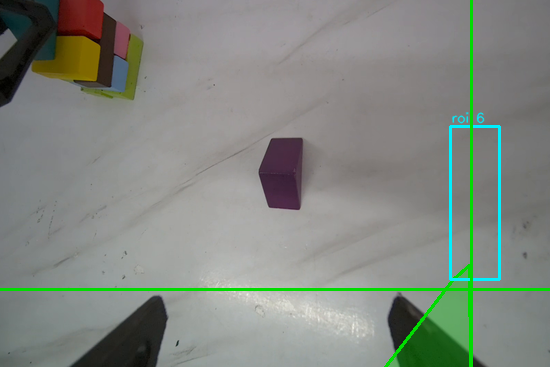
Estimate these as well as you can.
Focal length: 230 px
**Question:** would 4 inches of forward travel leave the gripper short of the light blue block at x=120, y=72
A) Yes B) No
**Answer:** A

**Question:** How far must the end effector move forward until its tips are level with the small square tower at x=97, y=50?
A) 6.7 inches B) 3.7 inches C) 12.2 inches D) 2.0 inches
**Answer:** A

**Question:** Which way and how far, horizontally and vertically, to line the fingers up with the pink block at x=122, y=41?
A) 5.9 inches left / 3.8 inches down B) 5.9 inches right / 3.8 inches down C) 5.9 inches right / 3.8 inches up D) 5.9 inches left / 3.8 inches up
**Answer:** D

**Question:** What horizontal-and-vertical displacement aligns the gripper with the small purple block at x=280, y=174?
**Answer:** 0.2 inches right / 0.5 inches up.

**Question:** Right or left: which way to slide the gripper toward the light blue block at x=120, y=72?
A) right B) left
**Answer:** B

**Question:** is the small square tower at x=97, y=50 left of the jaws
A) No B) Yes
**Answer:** B

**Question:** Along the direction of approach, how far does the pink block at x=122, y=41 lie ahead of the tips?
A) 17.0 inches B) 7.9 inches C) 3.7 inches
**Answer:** B

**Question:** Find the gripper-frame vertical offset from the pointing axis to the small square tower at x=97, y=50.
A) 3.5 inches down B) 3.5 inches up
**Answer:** B

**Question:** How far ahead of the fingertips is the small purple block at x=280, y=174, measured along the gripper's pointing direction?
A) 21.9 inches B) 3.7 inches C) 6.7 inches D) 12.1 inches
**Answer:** B

